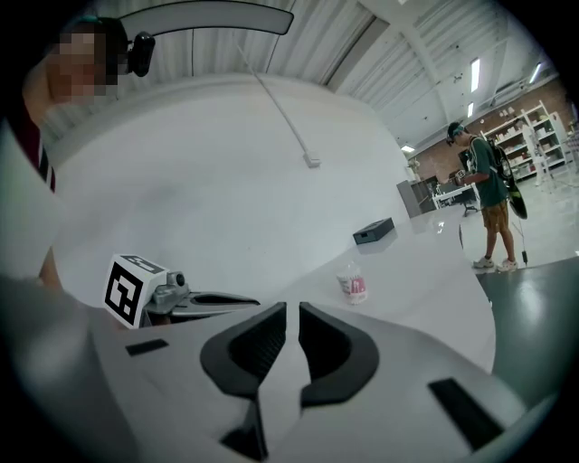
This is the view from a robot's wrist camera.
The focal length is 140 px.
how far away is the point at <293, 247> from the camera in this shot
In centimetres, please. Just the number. 62
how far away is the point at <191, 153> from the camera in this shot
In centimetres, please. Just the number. 53
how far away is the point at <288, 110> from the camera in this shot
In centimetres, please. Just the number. 81
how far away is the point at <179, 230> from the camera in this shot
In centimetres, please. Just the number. 46
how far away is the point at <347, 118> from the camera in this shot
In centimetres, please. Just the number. 110
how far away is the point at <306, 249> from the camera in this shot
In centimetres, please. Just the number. 65
